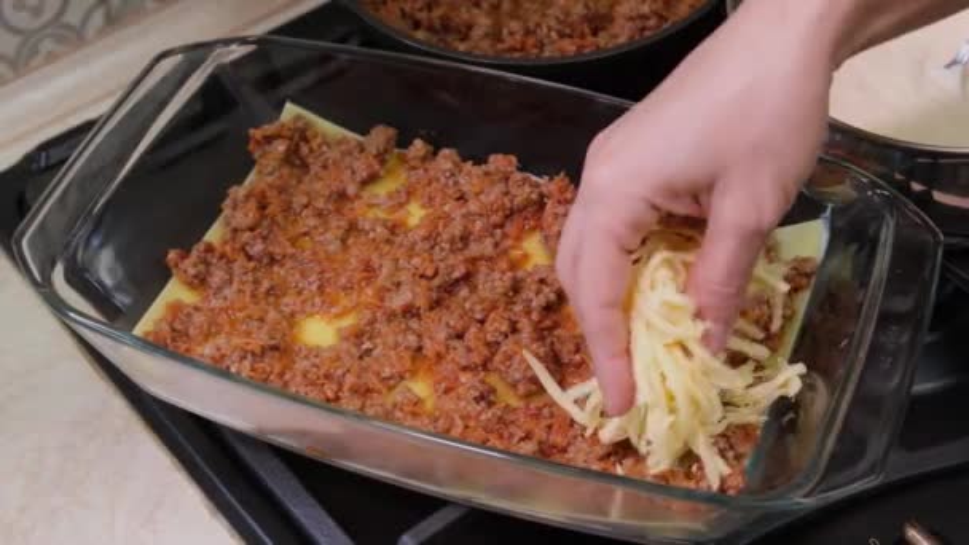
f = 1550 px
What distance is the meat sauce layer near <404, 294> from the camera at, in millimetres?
640 millimetres
